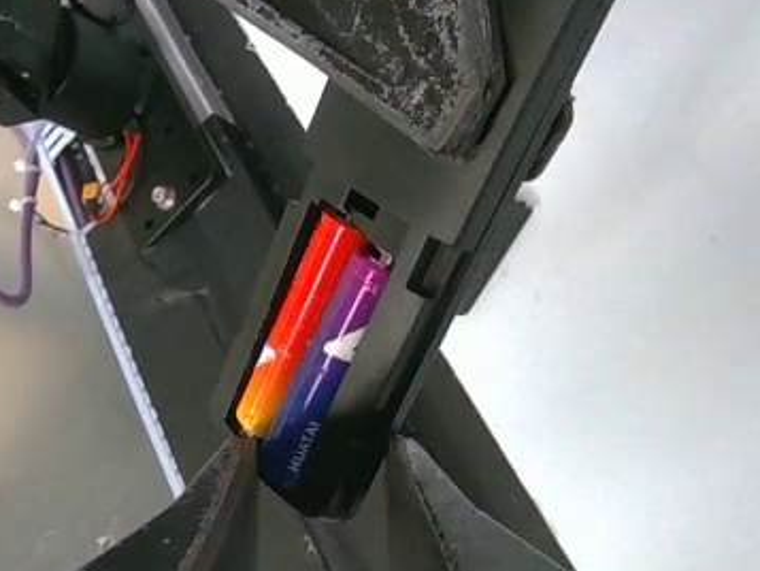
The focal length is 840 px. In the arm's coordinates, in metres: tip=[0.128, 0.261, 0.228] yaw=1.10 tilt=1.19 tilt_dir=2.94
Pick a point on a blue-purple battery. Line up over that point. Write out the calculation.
Blue-purple battery: at (286, 454)
Spot straight below the gripper: (323, 449)
Error right in the picture ≈ -0.003 m
Error up in the picture ≈ -0.001 m
Picture right, in the arm's axes = (cos(yaw), sin(yaw)) = (cos(1.10), sin(1.10)) = (0.454, 0.891)
Picture up, in the arm's axes = (-sin(yaw), cos(yaw)) = (-0.891, 0.454)
Move = error right × picture right + error up × picture up = -0.003 × (0.454, 0.891) + (-0.001) × (-0.891, 0.454) = (0.000, -0.003) m
New position = tip + move = (0.128, 0.261) + (0.000, -0.003) = (0.128, 0.258) m
Distance to move = √(0.000² + (-0.003)²) = 0.003 m
Lined up already (within 0.02 m)? 0.003 < 0.02, so yes
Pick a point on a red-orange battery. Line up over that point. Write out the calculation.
Red-orange battery: at (333, 243)
Spot straight below the gripper: (323, 449)
Error right in the picture ≈ 0.012 m
Error up in the picture ≈ 0.032 m
Picture right, in the arm's axes = (cos(yaw), sin(yaw)) = (cos(1.10), sin(1.10)) = (0.454, 0.891)
Picture up, in the arm's axes = (-sin(yaw), cos(yaw)) = (-0.891, 0.454)
Move = error right × picture right + error up × picture up = 0.012 × (0.454, 0.891) + 0.032 × (-0.891, 0.454) = (-0.023, 0.025) m
New position = tip + move = (0.128, 0.261) + (-0.023, 0.025) = (0.105, 0.286) m
Distance to move = √((-0.023)² + 0.025²) = 0.034 m
Lined up already (within 0.02 m)? 0.034 ≥ 0.02, so no
